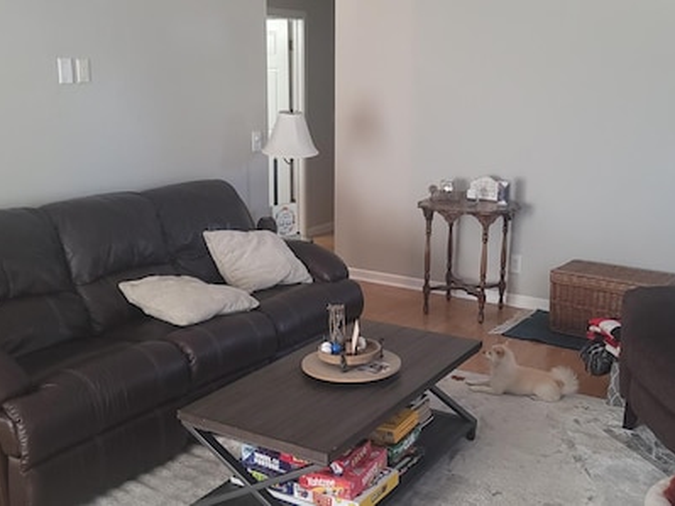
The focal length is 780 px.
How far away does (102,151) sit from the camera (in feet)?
12.6

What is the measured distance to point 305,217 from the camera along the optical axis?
23.8 feet

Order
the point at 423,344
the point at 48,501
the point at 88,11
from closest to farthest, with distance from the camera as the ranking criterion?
1. the point at 48,501
2. the point at 423,344
3. the point at 88,11

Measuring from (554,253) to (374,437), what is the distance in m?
2.72

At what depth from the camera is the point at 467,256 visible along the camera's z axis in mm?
5337

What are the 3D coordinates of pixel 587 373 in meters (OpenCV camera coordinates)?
(1.25, 0.60, 3.88)

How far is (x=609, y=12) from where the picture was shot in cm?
454

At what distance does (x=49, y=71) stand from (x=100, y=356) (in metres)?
1.47

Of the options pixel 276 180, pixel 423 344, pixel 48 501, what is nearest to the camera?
pixel 48 501

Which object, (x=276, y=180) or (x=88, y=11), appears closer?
(x=88, y=11)

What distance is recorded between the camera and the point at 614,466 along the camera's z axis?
2.95 m

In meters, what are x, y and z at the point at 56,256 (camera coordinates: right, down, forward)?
(-1.17, 0.01, 3.26)

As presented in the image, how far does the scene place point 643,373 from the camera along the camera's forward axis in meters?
2.91

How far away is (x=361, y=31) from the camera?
5.48 metres

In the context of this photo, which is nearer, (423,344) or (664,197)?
(423,344)

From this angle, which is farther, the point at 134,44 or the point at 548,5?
the point at 548,5

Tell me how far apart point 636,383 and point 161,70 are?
275 centimetres

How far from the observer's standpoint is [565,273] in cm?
448

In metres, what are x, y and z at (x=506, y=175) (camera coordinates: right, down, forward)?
(1.10, -0.51, 5.07)

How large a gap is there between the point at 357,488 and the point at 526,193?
305 cm

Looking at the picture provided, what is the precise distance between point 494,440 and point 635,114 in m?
2.38

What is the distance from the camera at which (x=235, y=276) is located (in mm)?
3793

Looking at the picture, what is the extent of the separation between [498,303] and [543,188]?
0.81m
